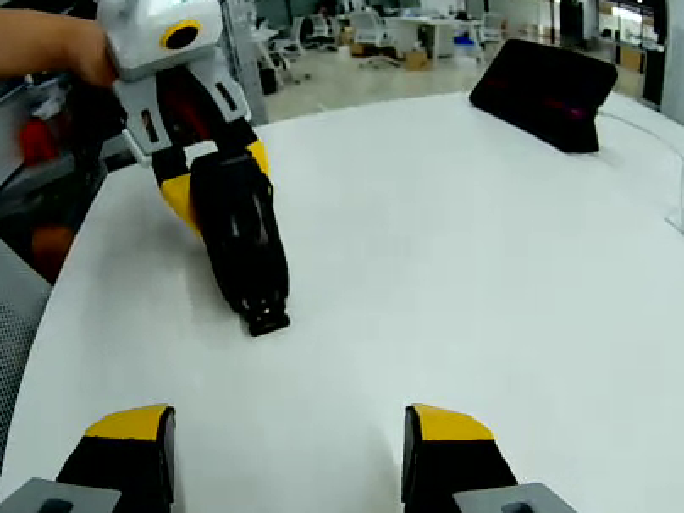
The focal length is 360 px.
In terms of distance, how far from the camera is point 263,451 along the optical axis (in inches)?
5.63

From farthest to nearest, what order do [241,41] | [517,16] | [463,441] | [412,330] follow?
[517,16], [241,41], [412,330], [463,441]

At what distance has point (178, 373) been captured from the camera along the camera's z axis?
0.585ft

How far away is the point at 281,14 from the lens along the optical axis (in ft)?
15.235

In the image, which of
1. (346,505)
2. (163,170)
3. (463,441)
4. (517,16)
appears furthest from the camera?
(517,16)

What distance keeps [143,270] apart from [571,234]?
349 mm

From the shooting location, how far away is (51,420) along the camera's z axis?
0.466 feet

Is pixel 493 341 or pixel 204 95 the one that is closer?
pixel 493 341

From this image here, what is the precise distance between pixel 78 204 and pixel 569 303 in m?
1.406

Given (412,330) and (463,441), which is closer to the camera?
(463,441)

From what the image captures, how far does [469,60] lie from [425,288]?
4665mm

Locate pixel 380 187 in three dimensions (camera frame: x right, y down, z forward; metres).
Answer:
(0.036, -0.064, 0.327)

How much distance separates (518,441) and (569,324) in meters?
0.083

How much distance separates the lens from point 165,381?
0.566 ft

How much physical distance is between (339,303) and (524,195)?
200 millimetres

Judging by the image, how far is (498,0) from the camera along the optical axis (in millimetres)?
4253

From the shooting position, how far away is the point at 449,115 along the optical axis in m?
0.479

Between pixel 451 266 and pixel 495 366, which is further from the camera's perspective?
pixel 451 266

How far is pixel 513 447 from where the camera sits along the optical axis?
0.134 meters

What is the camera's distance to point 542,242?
0.240 meters

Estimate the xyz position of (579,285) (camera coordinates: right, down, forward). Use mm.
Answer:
(162, 22, 204)

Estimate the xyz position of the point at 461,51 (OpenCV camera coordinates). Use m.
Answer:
(1.618, -2.545, 3.858)

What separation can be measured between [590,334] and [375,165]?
266 mm
